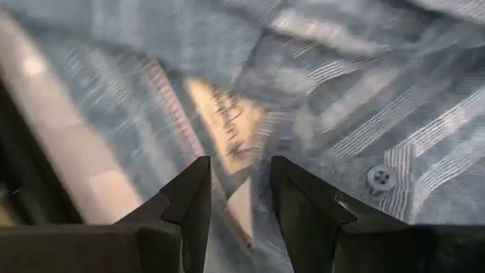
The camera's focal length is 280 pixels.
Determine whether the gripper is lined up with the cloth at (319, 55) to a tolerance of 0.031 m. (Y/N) N.
